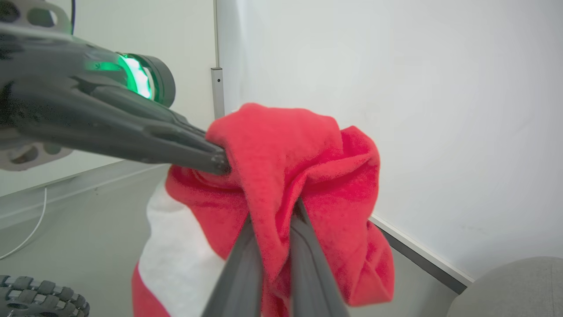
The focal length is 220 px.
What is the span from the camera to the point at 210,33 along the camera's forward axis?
2.586 feet

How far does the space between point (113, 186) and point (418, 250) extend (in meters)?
1.04

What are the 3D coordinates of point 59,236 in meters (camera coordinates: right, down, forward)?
(-0.597, 0.165, 0.547)

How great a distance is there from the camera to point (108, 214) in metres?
0.66

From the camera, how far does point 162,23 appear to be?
671 millimetres

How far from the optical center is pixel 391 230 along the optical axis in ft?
2.20

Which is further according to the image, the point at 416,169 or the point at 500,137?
the point at 416,169

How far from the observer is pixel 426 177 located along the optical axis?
1.785 ft

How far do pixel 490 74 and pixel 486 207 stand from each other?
28.8 centimetres

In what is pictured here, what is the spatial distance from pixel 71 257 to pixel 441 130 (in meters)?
0.94

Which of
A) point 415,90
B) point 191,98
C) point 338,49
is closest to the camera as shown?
point 415,90

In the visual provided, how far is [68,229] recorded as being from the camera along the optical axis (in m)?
0.58

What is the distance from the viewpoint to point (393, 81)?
528mm

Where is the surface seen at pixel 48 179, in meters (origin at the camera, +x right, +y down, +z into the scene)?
(-0.671, 0.012, 0.586)

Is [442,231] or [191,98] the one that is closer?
[442,231]

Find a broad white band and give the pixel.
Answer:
[176,260]

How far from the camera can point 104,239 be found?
0.57 metres

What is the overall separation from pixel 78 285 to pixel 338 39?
88.2cm
